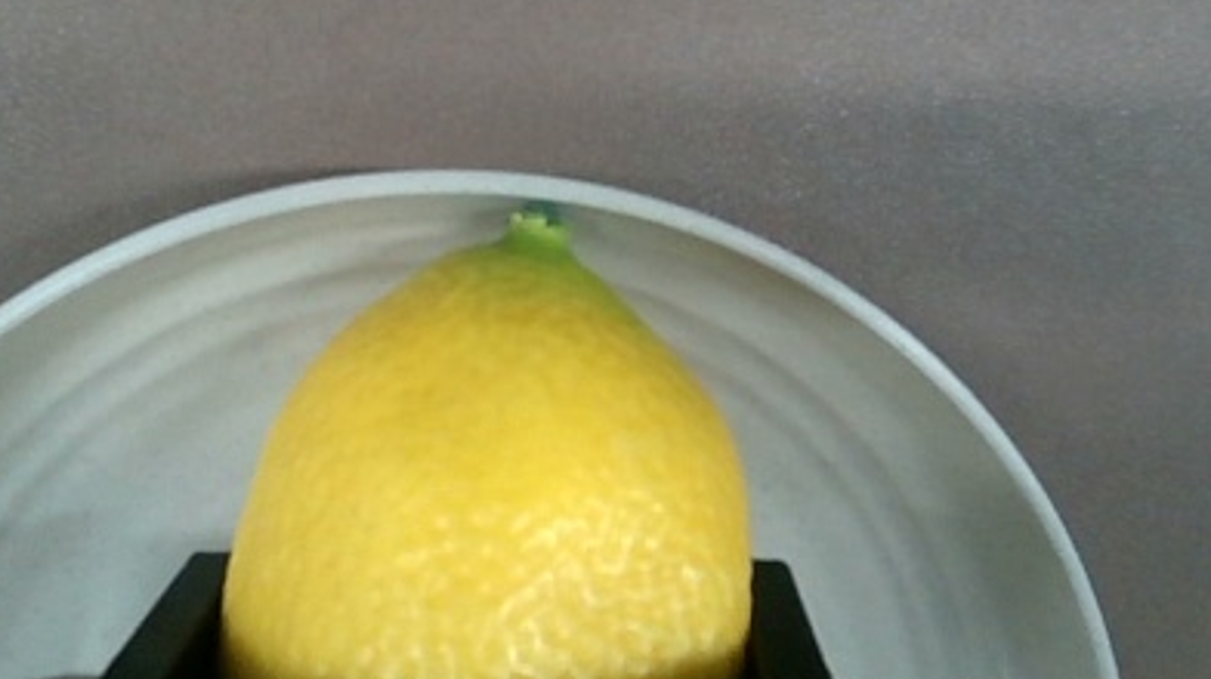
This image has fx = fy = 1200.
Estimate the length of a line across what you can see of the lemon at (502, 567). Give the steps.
True span ≈ 5.6 cm
Opposite edges: (230, 567), (749, 567)
Apparent span = 749 - 230 = 519 px
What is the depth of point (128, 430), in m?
0.160
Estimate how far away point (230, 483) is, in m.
0.165
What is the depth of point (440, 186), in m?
0.152
